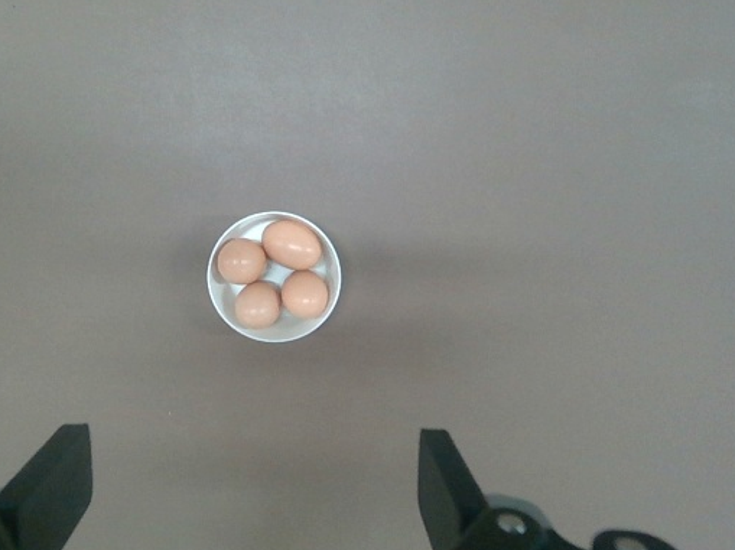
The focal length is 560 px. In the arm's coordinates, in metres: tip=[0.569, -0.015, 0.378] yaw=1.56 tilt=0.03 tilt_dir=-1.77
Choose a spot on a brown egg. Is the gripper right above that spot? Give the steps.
Brown egg: at (288, 240)
Going straight down, the gripper lands at: (290, 263)
Offset right in the image ≈ -0.002 m
Offset up in the image ≈ 0.021 m
Image right, in the arm's axes = (cos(yaw), sin(yaw)) = (cos(1.56), sin(1.56)) = (0.011, 1.000)
Image up, in the arm's axes = (-sin(yaw), cos(yaw)) = (-1.000, 0.011)
Move = offset right × image right + offset up × image up = -0.002 × (0.011, 1.000) + 0.021 × (-1.000, 0.011) = (-0.021, -0.002) m
Target = tip + move = (0.569, -0.015) + (-0.021, -0.002) = (0.548, -0.017) m
Length of the move = √((-0.021)² + (-0.002)²) = 0.021 m
Lined up (within 0.02 m)? 0.021 ≥ 0.02, so no
